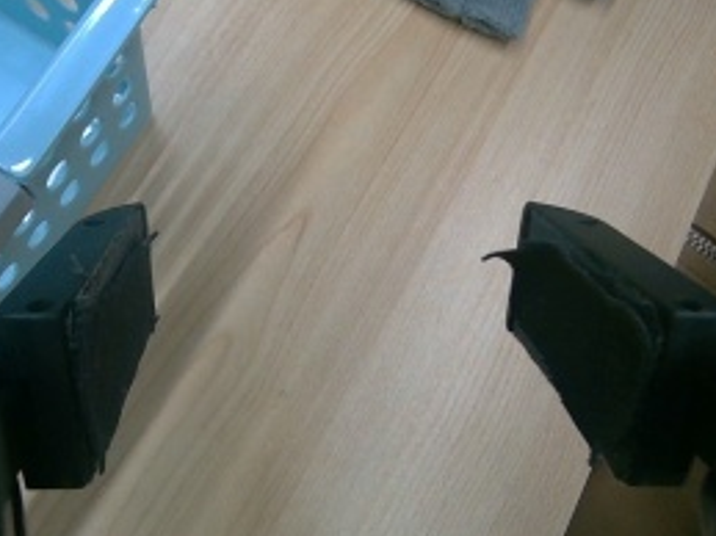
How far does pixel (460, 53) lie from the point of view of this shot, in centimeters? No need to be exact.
It's about 23 centimeters away.
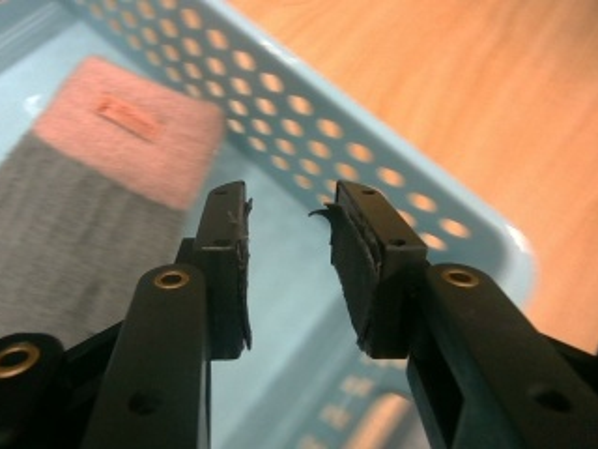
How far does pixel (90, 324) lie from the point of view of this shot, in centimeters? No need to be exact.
It's about 18 centimeters away.
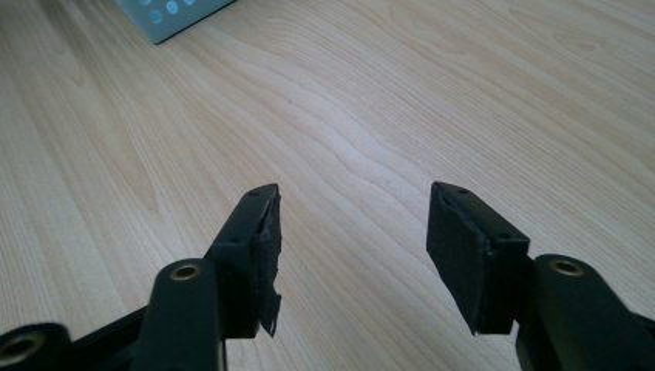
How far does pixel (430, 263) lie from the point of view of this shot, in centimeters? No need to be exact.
It's about 18 centimeters away.
